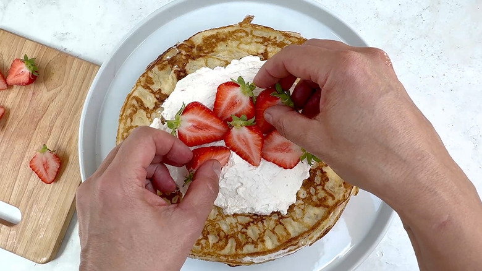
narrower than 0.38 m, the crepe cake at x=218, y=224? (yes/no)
yes

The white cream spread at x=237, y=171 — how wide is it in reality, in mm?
134 mm

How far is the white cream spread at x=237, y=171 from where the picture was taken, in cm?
49.6 cm

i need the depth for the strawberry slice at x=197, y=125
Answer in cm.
49.3 cm

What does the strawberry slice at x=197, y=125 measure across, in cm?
3.6 cm

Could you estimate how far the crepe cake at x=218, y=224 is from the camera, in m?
0.530 m

